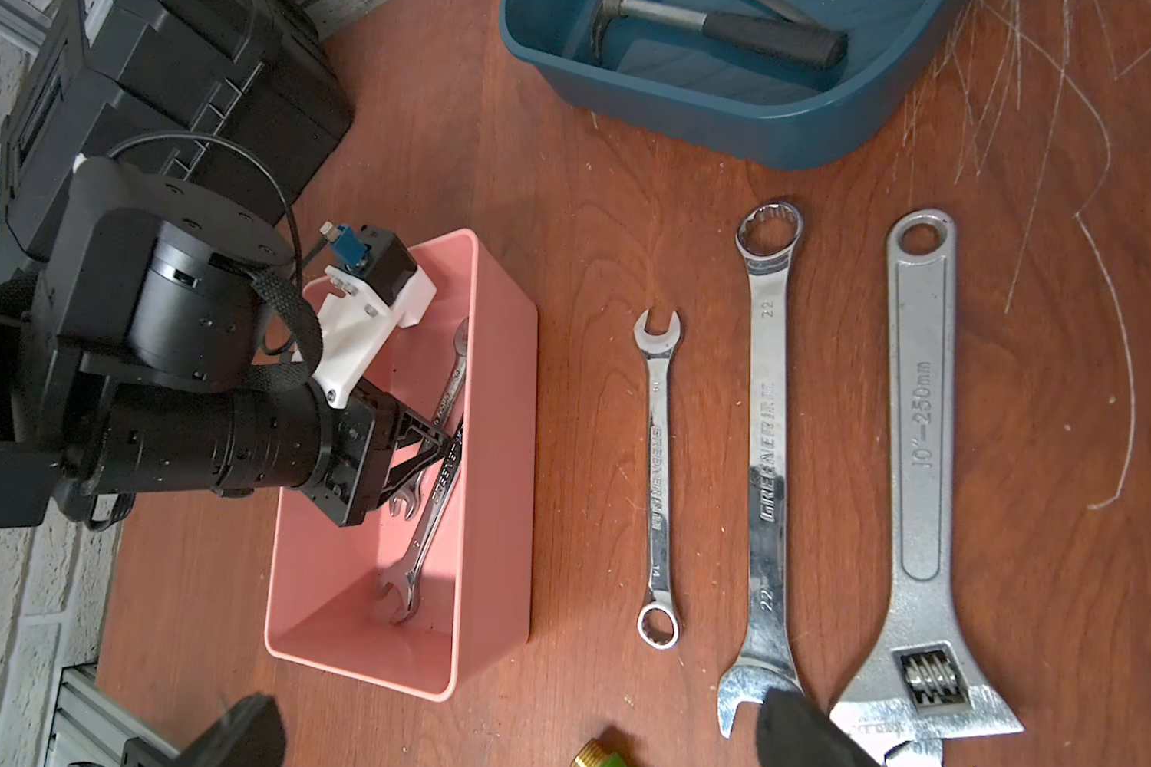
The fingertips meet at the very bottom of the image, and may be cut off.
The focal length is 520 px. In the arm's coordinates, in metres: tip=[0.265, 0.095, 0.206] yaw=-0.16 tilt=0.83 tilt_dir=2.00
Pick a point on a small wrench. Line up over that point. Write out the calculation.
Small wrench: at (657, 346)
Where the gripper would land: (734, 614)
Offset right in the picture ≈ -0.033 m
Offset up in the picture ≈ 0.140 m
Picture right, in the arm's axes = (cos(yaw), sin(yaw)) = (cos(-0.16), sin(-0.16)) = (0.987, -0.159)
Picture up, in the arm's axes = (-sin(yaw), cos(yaw)) = (0.159, 0.987)
Move = offset right * picture right + offset up * picture up = -0.033 * (0.987, -0.159) + 0.140 * (0.159, 0.987) = (-0.010, 0.143) m
Goal = tip + move = (0.265, 0.095) + (-0.010, 0.143) = (0.255, 0.238) m
Length of the move = sqrt((-0.010)^2 + 0.143^2) = 0.143 m
Lined up to begin with (within 0.02 m)? 0.143 >= 0.02, so no
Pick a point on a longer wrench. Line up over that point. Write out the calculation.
Longer wrench: at (918, 697)
Where the gripper would land: (734, 614)
Offset right in the picture ≈ 0.072 m
Offset up in the picture ≈ -0.025 m
Picture right, in the arm's axes = (cos(yaw), sin(yaw)) = (cos(-0.16), sin(-0.16)) = (0.987, -0.159)
Picture up, in the arm's axes = (-sin(yaw), cos(yaw)) = (0.159, 0.987)
Move = offset right * picture right + offset up * picture up = 0.072 * (0.987, -0.159) + (-0.025) * (0.159, 0.987) = (0.067, -0.036) m
Goal = tip + move = (0.265, 0.095) + (0.067, -0.036) = (0.332, 0.059) m
Length of the move = sqrt(0.067^2 + (-0.036)^2) = 0.076 m
Lined up to begin with (within 0.02 m)? 0.076 >= 0.02, so no
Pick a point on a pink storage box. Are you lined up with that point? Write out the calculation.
Pink storage box: at (330, 630)
Where the gripper would land: (734, 614)
Offset right in the picture ≈ -0.254 m
Offset up in the picture ≈ -0.022 m
Picture right, in the arm's axes = (cos(yaw), sin(yaw)) = (cos(-0.16), sin(-0.16)) = (0.987, -0.159)
Picture up, in the arm's axes = (-sin(yaw), cos(yaw)) = (0.159, 0.987)
Move = offset right * picture right + offset up * picture up = -0.254 * (0.987, -0.159) + (-0.022) * (0.159, 0.987) = (-0.254, 0.019) m
Goal = tip + move = (0.265, 0.095) + (-0.254, 0.019) = (0.011, 0.114) m
Length of the move = sqrt((-0.254)^2 + 0.019^2) = 0.255 m
Lined up (within 0.02 m)? 0.255 >= 0.02, so no
